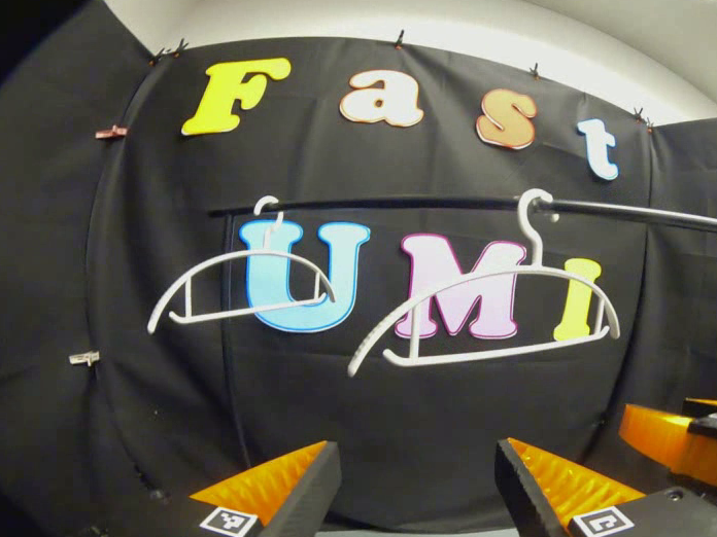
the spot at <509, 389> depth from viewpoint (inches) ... 31.2
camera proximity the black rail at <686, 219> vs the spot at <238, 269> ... black rail at <686, 219>
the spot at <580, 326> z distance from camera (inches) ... 31.5
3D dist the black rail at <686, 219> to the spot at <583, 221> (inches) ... 27.0
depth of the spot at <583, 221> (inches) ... 31.5
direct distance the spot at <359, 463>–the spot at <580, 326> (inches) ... 31.7
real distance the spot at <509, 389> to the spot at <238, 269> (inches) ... 31.9
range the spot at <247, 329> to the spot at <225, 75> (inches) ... 33.2
